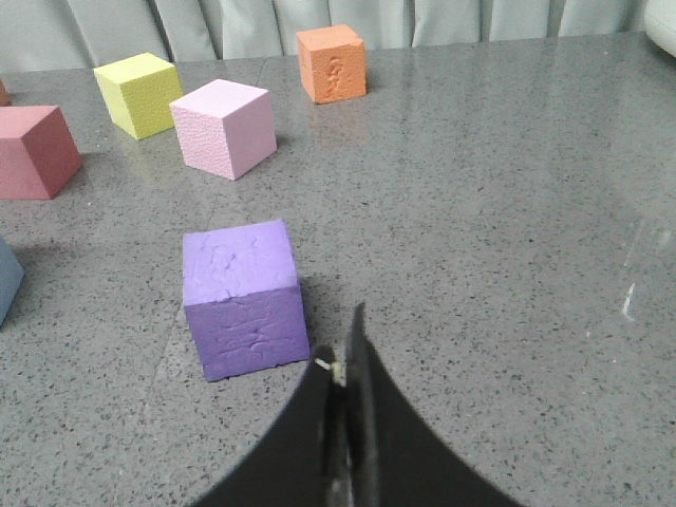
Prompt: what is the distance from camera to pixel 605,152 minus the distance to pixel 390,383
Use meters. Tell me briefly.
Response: Seen from the camera, pixel 605,152 lies further off than pixel 390,383 by about 0.356 meters.

